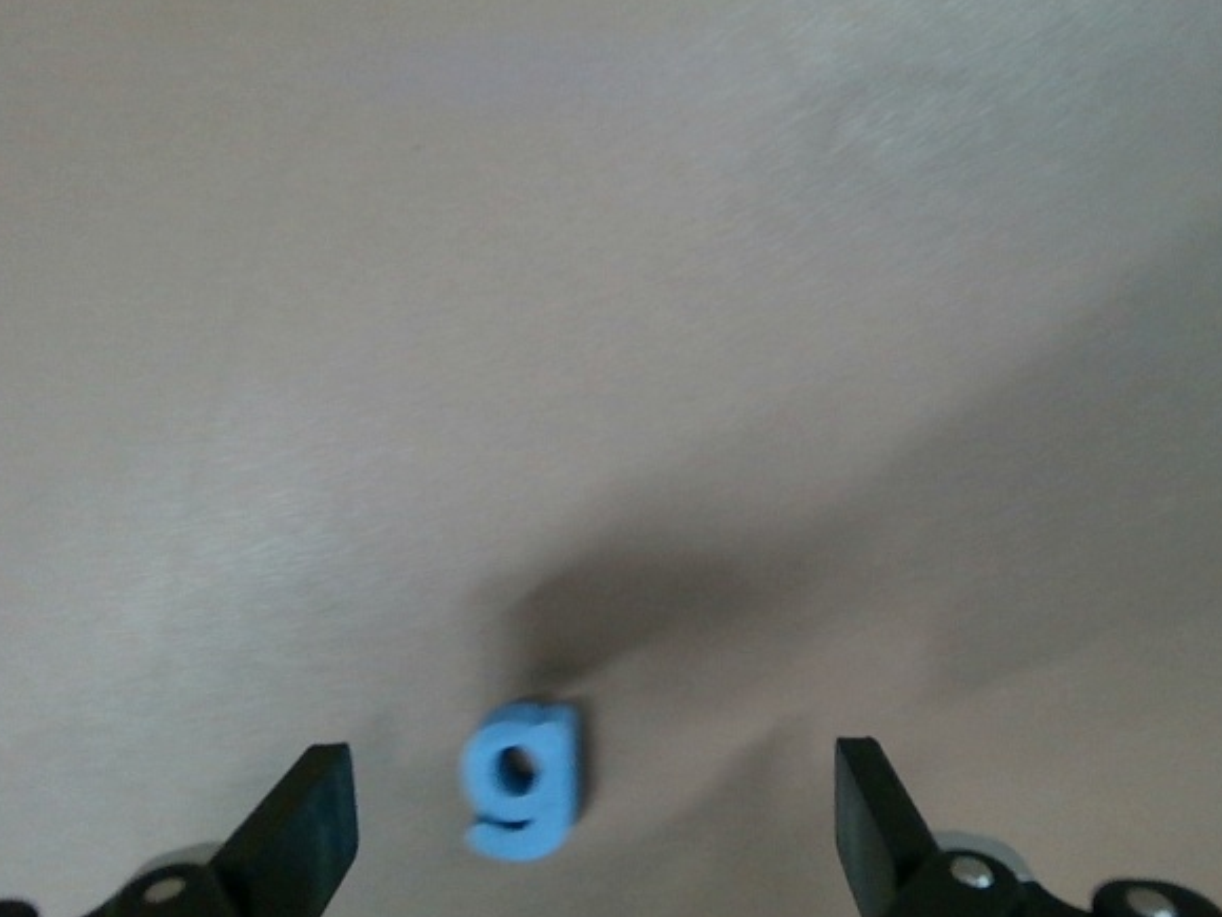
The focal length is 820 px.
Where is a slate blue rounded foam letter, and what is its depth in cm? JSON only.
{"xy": [521, 762], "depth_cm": 18.4}
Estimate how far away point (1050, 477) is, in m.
0.171
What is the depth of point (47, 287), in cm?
18.0
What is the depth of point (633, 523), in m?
0.178
